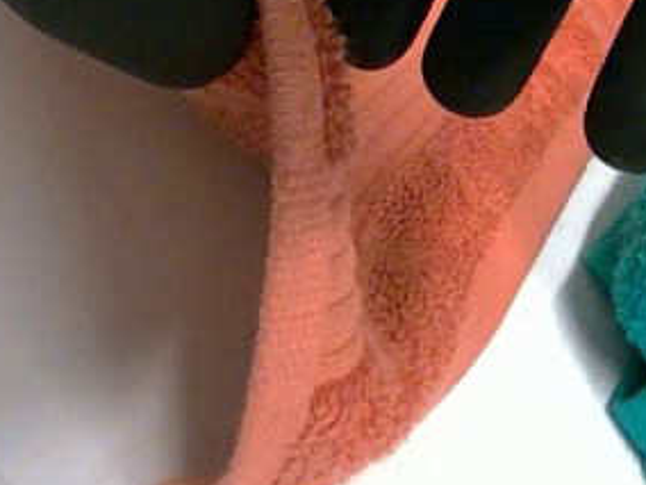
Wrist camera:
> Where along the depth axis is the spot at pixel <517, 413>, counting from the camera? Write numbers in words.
twenty-one centimetres
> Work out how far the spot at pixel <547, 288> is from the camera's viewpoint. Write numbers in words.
twenty-four centimetres
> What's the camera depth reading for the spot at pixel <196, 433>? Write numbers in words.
fifteen centimetres
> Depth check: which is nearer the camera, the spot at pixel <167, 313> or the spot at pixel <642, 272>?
the spot at pixel <167, 313>
